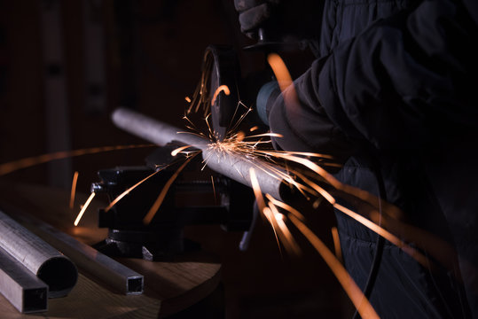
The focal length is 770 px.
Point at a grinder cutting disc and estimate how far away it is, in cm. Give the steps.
Pixel: (220, 79)
Endpoints: (223, 46), (223, 139)
Apparent span = 139 - 46 = 93 px
Real span ≈ 18.9 cm
Distance from the camera = focal length · real span / apparent span = 770 · 18.9 / 93 = 156.5 cm
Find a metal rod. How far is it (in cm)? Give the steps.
Pixel: (209, 152)
Endpoints: (113, 112), (287, 188)
Apparent span = √((287 - 113)² + (188 - 112)²) = 190 px
Real span ≈ 40.3 cm
Distance from the camera = focal length · real span / apparent span = 770 · 40.3 / 190 = 163.3 cm
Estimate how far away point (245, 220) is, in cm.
164.3
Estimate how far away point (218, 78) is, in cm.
154.8
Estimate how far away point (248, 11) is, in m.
1.541
